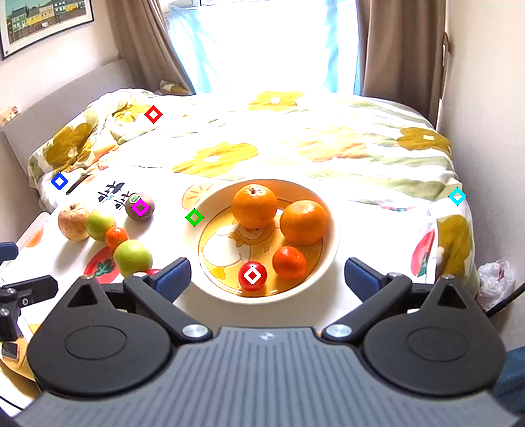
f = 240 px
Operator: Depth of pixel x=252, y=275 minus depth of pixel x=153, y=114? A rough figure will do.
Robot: -938 millimeters
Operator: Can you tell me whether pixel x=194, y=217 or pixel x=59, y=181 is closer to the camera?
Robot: pixel x=194, y=217
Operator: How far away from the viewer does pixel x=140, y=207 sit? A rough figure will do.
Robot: 353 millimeters
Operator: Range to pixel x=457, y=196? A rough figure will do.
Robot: 521 millimeters
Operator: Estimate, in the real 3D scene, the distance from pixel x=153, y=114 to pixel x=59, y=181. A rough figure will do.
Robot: 624 millimeters
